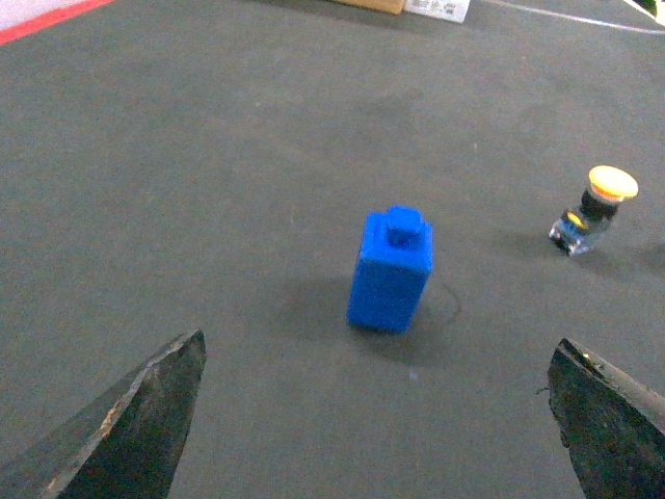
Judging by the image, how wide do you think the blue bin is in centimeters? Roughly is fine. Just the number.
5
